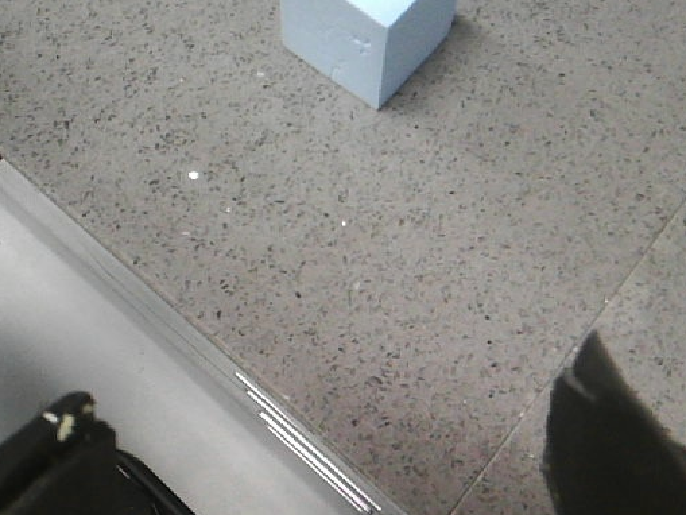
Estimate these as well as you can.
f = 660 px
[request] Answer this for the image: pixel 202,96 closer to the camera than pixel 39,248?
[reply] yep
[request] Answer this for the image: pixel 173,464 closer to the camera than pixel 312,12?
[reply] nope
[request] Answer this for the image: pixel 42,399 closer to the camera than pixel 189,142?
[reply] nope
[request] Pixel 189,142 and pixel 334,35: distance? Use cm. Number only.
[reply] 8.3
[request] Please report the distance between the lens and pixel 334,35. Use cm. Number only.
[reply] 29.4
